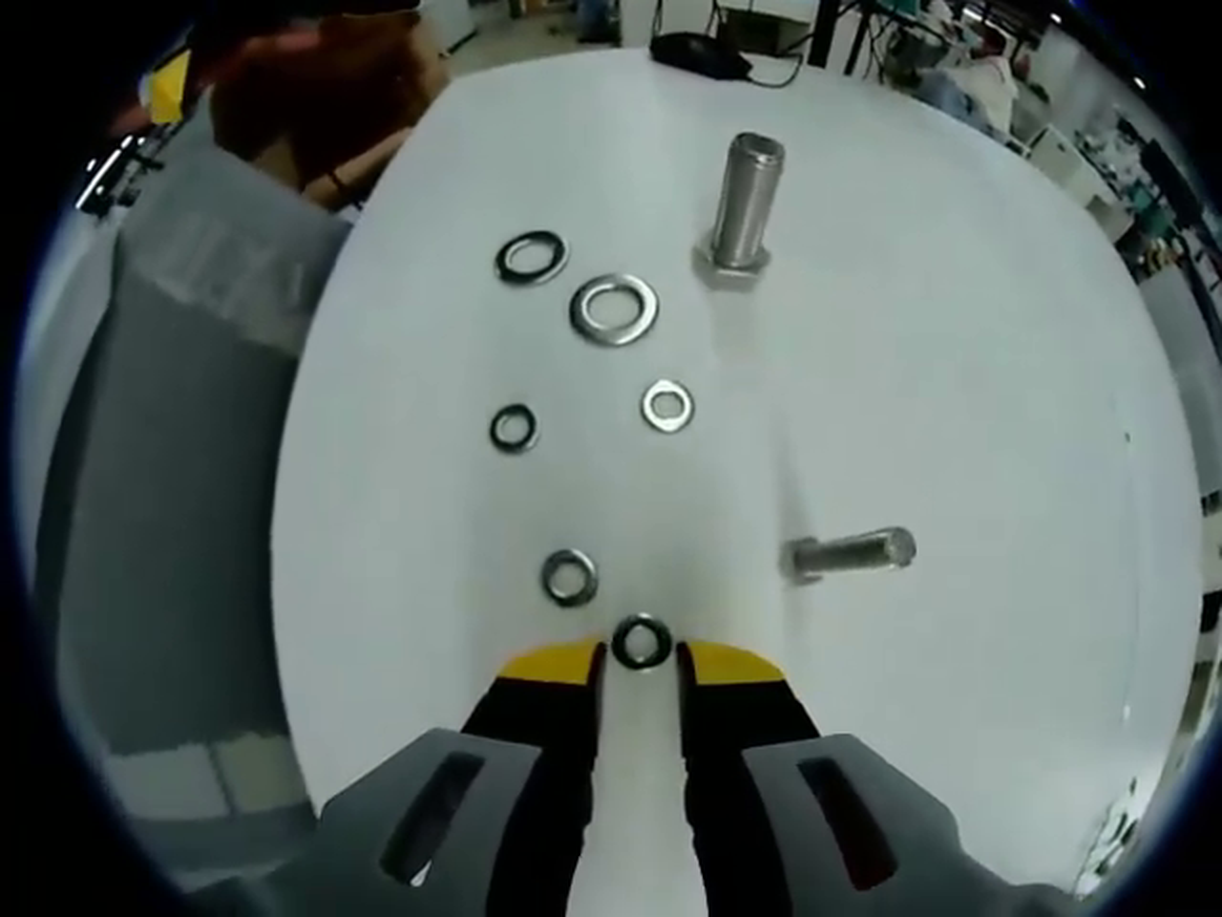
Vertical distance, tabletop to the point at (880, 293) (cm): 0.0
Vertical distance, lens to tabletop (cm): 13.5
